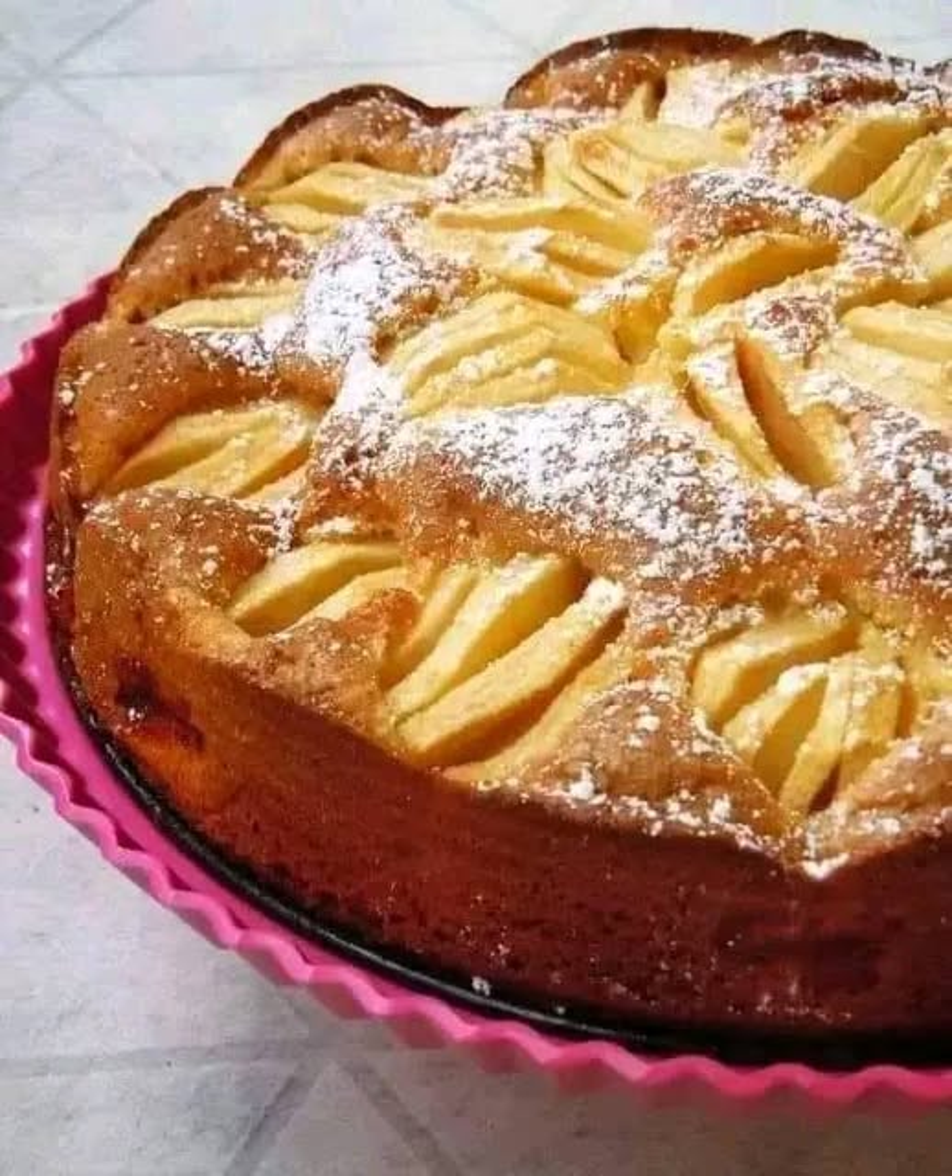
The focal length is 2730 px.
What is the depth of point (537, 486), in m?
0.630
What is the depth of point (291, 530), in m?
0.649
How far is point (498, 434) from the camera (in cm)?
64.2
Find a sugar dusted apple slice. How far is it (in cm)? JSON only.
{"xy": [506, 355], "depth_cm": 66.4}
